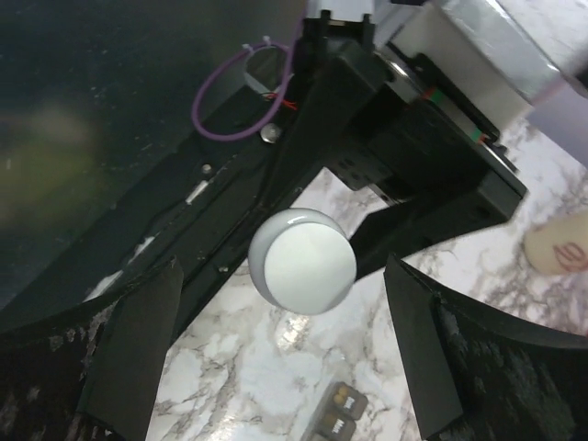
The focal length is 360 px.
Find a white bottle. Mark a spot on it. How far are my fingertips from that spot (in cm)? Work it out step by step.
Where the fingertips would meet: at (281, 270), depth: about 14.9 cm
White bottle: at (556, 245), depth: about 47.6 cm
Forward = object depth - fingertip depth = 47.6 - 14.9 = 32.7 cm
Right of the fingertips: about 35.3 cm
Down from the fingertips: about 1.1 cm
Total distance = sqrt(forward^2 + right^2 + down^2) = sqrt(32.7^2 + 35.3^2 + 1.1^2) = 48.1 cm
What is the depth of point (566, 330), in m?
0.508
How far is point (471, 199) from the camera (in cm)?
14.4
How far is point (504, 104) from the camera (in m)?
0.131
